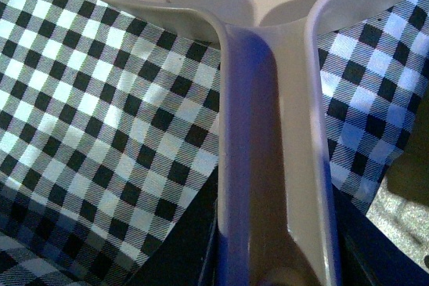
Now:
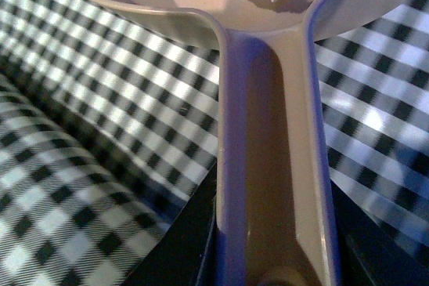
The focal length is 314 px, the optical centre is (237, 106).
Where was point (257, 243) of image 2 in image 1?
on the gripper
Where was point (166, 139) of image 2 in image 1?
[23, 138]
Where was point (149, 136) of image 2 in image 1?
[4, 136]
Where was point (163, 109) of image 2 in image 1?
[18, 103]
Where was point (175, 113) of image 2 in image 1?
[32, 106]
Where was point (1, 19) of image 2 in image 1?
out of view
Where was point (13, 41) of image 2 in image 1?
out of view
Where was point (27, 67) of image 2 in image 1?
out of view
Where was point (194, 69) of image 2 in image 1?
[51, 55]
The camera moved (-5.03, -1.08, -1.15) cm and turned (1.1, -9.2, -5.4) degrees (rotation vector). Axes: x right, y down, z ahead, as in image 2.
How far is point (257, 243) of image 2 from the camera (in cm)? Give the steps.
Same point in image 1: it moves with the camera, so can't triangulate
Estimated depth: about 8.4 cm
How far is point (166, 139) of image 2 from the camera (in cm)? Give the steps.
Same point in image 1: (23, 138)
Lens distortion: small
Without the rotation = (23, 138) rotated by (-1.1, 9.2, 5.4) degrees = (88, 125)
Disparity in x = 88 - 166 = -78 px
Pixels from centre = 88 - 237 = -149 px
Depth = (focal length * move right - pixels from centre * move ahead) / disparity = (314 * (-5.03) - (-149) * (-1.15)) / (-78) = (-1579.42 - 171.35) / (-78) = -1750.77 / (-78) = 22.4 cm
